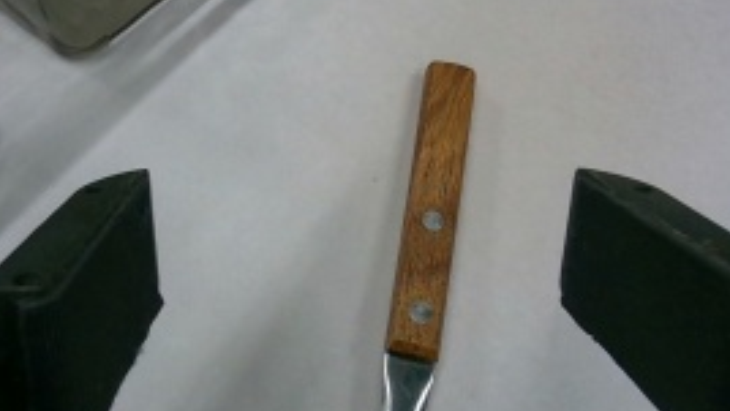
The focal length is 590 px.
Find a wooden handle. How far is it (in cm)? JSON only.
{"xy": [448, 91], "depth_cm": 18.8}
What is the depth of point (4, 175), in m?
0.171
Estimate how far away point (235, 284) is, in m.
0.161
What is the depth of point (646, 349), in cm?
8.1
